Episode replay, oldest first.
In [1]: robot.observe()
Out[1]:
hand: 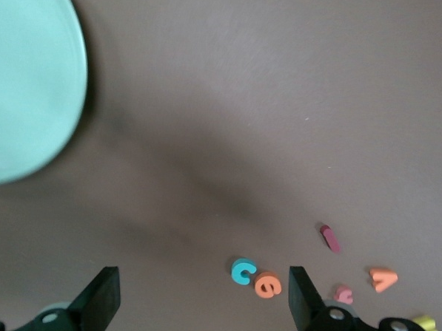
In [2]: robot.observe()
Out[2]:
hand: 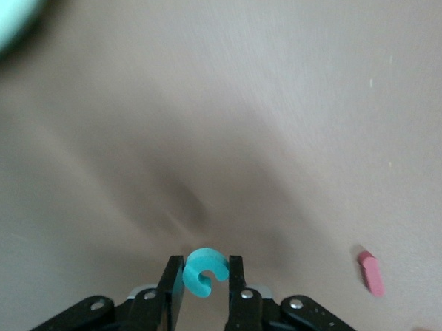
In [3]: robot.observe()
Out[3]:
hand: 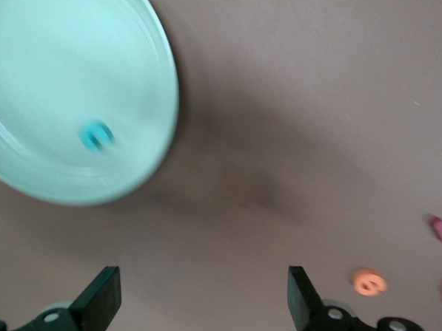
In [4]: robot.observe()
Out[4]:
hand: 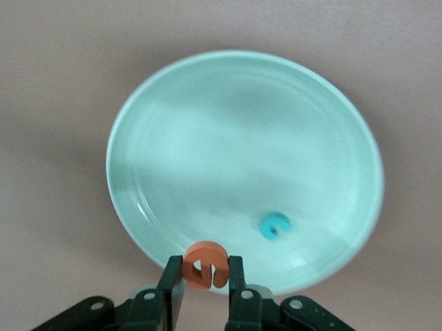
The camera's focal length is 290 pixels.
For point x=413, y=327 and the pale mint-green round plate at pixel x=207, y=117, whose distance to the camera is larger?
point x=413, y=327
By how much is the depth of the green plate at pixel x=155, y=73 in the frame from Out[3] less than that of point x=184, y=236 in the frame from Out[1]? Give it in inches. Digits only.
2.3
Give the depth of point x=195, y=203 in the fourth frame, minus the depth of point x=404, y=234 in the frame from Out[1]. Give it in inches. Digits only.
-1.4
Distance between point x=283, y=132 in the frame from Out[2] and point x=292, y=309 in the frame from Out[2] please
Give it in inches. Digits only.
3.9
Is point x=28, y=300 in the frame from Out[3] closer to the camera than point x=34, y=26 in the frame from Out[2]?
no
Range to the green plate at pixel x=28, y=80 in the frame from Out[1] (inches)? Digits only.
9.2
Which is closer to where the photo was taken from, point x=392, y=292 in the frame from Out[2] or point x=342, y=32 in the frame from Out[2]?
point x=342, y=32 in the frame from Out[2]
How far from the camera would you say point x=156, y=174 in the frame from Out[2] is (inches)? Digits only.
7.1
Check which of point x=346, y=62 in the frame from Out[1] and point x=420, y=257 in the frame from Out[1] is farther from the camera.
point x=420, y=257 in the frame from Out[1]
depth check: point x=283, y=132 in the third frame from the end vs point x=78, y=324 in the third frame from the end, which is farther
point x=283, y=132 in the third frame from the end
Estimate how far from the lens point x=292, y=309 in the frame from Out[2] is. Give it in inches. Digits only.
4.1
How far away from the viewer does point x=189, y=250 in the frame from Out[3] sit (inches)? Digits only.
11.1
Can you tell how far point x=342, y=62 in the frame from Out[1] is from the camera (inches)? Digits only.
9.4
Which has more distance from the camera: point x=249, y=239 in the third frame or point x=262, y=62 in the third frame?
point x=249, y=239 in the third frame
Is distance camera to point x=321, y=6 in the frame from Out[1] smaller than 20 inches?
yes
